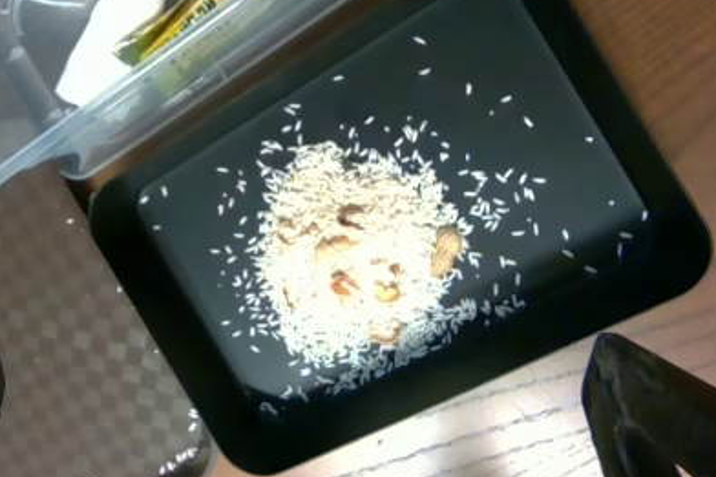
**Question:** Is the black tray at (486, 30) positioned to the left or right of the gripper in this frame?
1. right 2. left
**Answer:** 1.

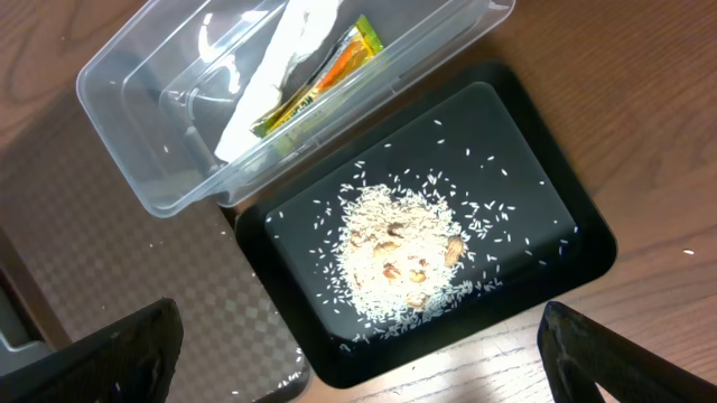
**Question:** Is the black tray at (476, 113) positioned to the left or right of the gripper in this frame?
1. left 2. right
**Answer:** 2.

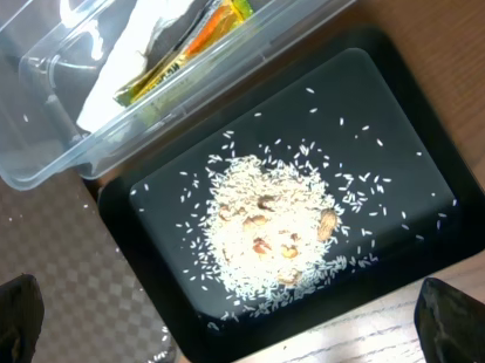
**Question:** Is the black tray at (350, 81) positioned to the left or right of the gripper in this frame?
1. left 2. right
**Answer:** 2.

